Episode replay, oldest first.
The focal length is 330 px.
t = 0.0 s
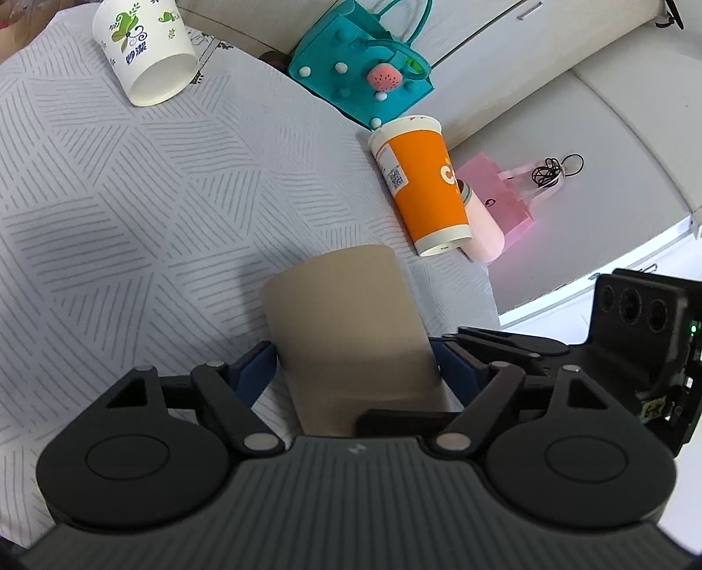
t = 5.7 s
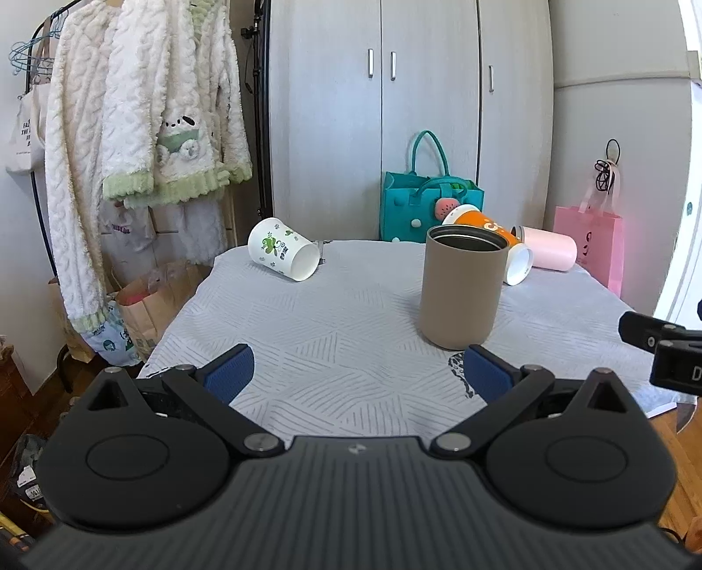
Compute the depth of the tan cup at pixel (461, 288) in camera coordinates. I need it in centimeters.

26.0 cm

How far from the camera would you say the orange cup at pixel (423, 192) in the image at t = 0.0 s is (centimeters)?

29.7 cm

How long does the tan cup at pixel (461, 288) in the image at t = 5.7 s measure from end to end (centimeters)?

11.6 cm

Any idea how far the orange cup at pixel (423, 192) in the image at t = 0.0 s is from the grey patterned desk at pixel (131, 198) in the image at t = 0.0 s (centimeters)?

24.3 cm

